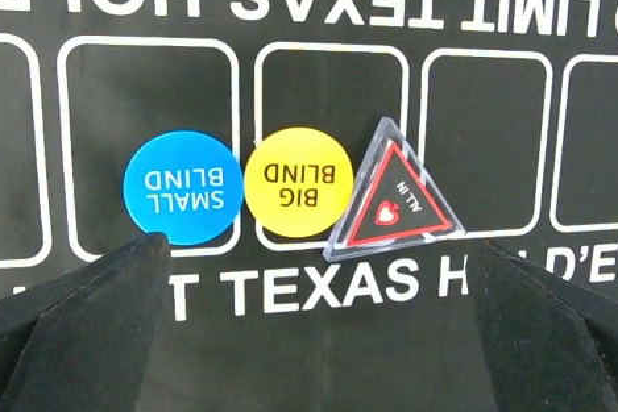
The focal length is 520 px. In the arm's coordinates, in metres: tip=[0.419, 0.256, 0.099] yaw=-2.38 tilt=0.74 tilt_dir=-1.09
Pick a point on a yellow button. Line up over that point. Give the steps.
Yellow button: pixel (299, 175)
Spot straight below the gripper: (273, 192)
Gap right in the picture ≈ 0.011 m
Gap up in the picture ≈ 0.007 m
Picture right, in the arm's axes = (cos(yaw), sin(yaw)) = (cos(-2.38), sin(-2.38)) = (-0.724, -0.690)
Picture up, in the arm's axes = (-sin(yaw), cos(yaw)) = (0.690, -0.724)
Move = gap right · picture right + gap up · picture up = 0.011 · (-0.724, -0.690) + 0.007 · (0.690, -0.724) = (-0.003, -0.013) m
Goal = tip + move = (0.419, 0.256) + (-0.003, -0.013) = (0.416, 0.243) m
Distance to move = √((-0.003)² + (-0.013)²) = 0.013 m
Lined up before moving (within 0.02 m)? 0.013 < 0.02, so yes
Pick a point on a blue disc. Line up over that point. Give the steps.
Blue disc: pixel (182, 183)
Spot straight below the gripper: (273, 192)
Gap right in the picture ≈ -0.039 m
Gap up in the picture ≈ 0.005 m
Picture right, in the arm's axes = (cos(yaw), sin(yaw)) = (cos(-2.38), sin(-2.38)) = (-0.724, -0.690)
Picture up, in the arm's axes = (-sin(yaw), cos(yaw)) = (0.690, -0.724)
Move = gap right · picture right + gap up · picture up = -0.039 · (-0.724, -0.690) + 0.005 · (0.690, -0.724) = (0.032, 0.023) m
Goal = tip + move = (0.419, 0.256) + (0.032, 0.023) = (0.451, 0.279) m
Distance to move = √(0.032² + 0.023²) = 0.039 m
Lined up before moving (within 0.02 m)? 0.039 ≥ 0.02, so no
